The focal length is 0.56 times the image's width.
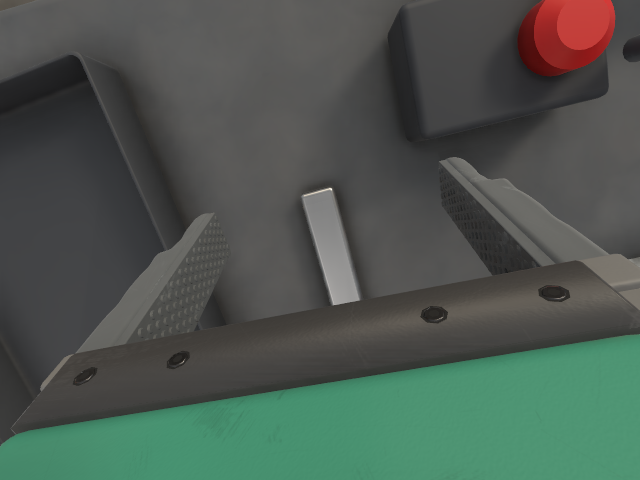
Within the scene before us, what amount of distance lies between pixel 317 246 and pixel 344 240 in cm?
2.4

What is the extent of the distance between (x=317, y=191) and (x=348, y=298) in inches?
3.89

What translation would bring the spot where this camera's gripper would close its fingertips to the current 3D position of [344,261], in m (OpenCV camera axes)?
(0.017, 0.034, 0.138)

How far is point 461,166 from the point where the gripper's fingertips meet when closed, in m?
0.065

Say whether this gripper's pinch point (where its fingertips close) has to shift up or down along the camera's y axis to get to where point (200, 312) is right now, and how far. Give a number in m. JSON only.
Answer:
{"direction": "down", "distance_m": 0.045}

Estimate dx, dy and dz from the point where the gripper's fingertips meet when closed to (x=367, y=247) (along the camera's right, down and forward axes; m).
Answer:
(0.039, 0.022, 0.153)

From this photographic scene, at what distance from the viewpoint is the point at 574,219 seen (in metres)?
0.329

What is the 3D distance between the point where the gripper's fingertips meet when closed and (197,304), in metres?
0.077

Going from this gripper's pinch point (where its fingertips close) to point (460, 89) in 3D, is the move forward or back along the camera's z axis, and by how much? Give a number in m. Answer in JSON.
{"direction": "forward", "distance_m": 0.066}

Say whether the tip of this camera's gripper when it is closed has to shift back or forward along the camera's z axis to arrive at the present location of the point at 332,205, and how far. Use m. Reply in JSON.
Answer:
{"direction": "forward", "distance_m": 0.128}

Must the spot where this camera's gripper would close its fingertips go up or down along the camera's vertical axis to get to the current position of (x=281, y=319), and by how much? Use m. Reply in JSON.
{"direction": "down", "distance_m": 0.032}

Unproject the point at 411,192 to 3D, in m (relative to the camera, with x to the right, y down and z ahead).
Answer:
(0.081, -0.042, 0.327)

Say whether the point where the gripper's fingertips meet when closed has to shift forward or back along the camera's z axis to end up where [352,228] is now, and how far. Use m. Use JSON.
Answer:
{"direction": "forward", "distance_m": 0.150}

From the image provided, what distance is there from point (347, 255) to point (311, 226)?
0.040m

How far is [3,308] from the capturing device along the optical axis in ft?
1.171

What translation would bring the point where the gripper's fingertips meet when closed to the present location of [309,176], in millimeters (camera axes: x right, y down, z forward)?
(-13, -41, 141)

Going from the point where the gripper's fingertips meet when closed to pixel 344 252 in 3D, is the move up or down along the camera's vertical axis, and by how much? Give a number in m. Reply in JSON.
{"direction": "down", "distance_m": 0.026}

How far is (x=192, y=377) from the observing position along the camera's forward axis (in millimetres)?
68

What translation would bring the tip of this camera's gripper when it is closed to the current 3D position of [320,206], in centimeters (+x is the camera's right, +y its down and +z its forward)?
(-0.4, -1.3, 12.8)

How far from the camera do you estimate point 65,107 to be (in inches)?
12.39
